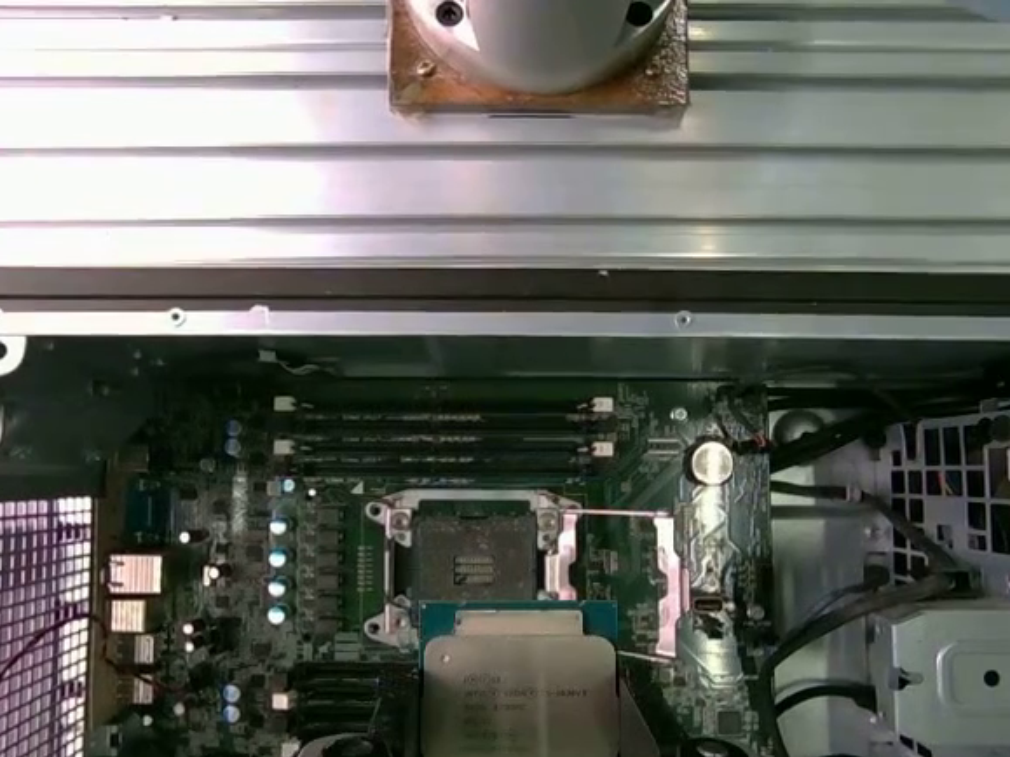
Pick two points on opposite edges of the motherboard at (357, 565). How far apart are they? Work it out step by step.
Real size: about 30.2 cm
Edge pixels: (110, 565), (770, 565)
Size in pixels = 770 - 110 = 660 px
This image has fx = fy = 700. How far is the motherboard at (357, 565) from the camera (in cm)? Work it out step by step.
Depth = focal length * real size / size in pixels = 700 * 30.2 / 660 = 32.0 cm
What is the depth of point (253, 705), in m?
0.324
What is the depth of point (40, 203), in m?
0.363
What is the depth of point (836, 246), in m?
0.362
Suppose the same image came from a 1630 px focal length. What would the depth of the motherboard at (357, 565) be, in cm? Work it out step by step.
Depth = focal length * real size / size in pixels = 1630 * 30.2 / 660 = 74.6 cm
